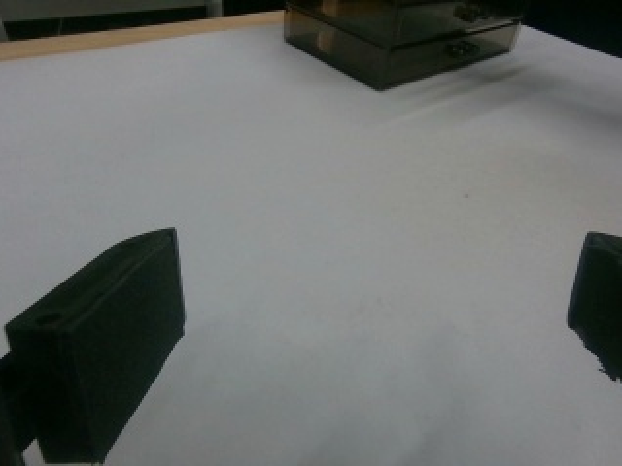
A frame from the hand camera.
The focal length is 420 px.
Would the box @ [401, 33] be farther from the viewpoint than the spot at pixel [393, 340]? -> yes
